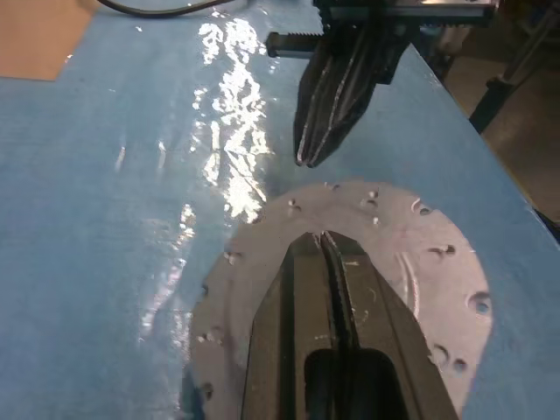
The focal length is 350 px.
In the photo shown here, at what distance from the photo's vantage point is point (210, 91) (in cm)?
27.3

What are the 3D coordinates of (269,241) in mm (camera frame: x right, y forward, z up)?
(-4, 123, -11)

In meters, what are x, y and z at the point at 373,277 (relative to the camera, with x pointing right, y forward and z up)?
(0.019, 0.073, -0.014)

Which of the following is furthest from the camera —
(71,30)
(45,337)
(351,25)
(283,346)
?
(71,30)

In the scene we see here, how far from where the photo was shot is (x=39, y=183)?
0.194 m

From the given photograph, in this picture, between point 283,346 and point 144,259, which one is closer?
point 283,346

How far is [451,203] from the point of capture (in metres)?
0.241

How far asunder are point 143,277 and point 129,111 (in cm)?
13.3

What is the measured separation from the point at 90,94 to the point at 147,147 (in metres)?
0.072

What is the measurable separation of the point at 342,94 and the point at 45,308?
16.3cm

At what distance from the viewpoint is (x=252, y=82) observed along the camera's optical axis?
0.957 ft

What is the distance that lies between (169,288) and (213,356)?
7.8 centimetres

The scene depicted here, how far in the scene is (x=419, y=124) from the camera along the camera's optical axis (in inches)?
11.72

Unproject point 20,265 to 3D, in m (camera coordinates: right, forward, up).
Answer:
(-0.125, 0.162, -0.026)

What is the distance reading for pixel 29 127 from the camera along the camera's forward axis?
219 mm

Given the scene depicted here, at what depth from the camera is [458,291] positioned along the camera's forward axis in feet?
0.334

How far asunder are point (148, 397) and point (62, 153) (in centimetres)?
15.5

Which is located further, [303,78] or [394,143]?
[394,143]

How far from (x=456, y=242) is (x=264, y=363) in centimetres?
8.1

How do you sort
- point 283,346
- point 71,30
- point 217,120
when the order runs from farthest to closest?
point 71,30
point 217,120
point 283,346

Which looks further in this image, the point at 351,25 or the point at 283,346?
the point at 351,25

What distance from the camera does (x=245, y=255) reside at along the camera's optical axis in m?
0.119

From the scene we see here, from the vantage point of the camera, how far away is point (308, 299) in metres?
0.068
